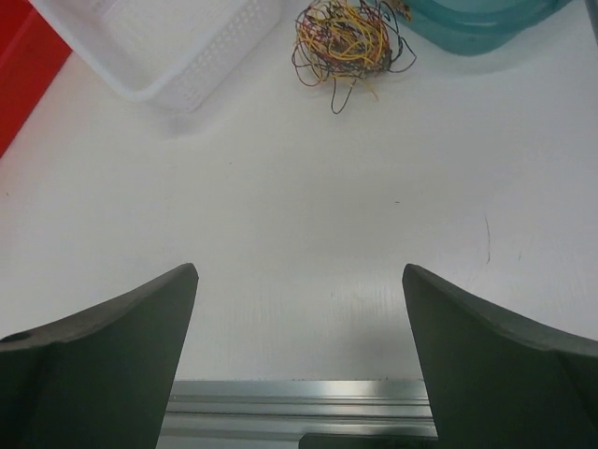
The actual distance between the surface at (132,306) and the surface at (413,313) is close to 3.8 inches.
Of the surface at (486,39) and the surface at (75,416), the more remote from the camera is the surface at (486,39).
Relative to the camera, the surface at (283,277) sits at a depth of 16.9 inches.
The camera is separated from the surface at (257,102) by 19.1 inches.
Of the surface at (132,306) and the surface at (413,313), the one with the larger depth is the surface at (413,313).
